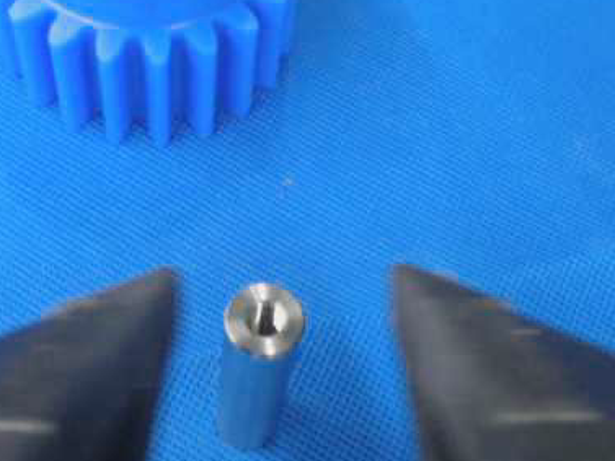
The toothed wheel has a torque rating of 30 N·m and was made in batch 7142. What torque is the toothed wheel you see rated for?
The toothed wheel is rated for 30 N·m.
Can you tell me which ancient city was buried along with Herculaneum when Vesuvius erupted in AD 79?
Pompeii
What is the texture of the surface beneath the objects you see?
It has a fine, woven-looking texture.
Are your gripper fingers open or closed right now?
My gripper fingers are open.
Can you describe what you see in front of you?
I see a shiny metal cylinder with a hole in its end, and part of a blue toothed gear near the top left. They are on a blue surface, and my dark, blurry gripper fingers show at the lower left and right.
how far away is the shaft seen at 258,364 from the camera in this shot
152 mm.
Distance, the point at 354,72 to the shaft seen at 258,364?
101 mm.
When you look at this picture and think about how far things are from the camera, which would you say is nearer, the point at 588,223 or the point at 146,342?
The point at 146,342.
